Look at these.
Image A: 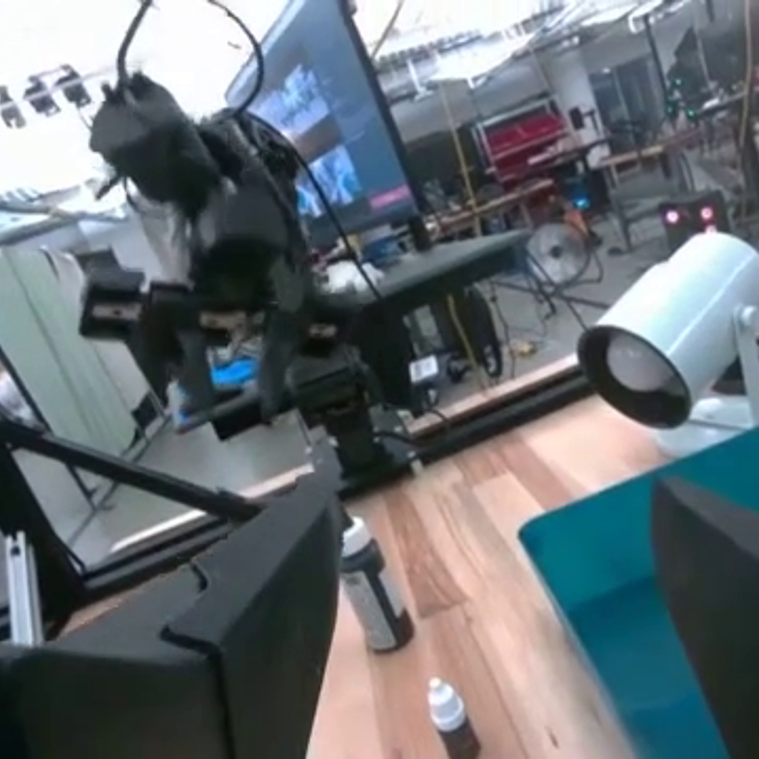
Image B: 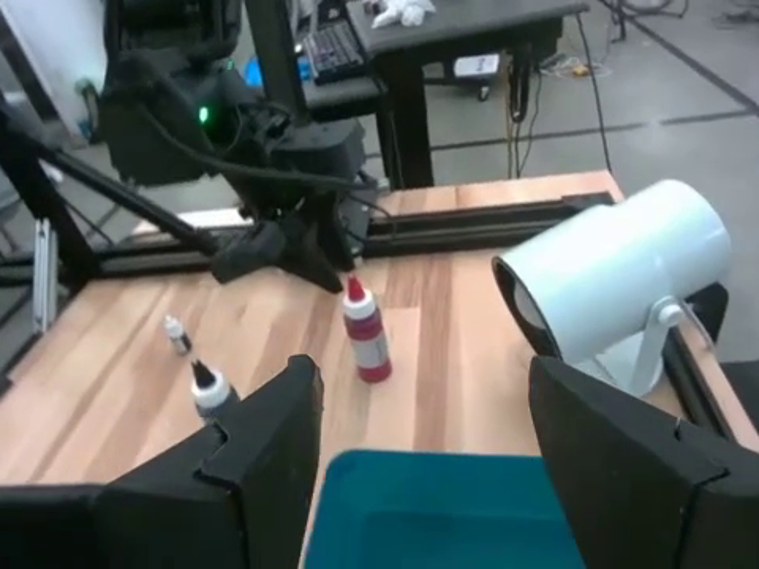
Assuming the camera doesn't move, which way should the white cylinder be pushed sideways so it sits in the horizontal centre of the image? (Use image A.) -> left
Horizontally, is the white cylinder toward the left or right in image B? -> right
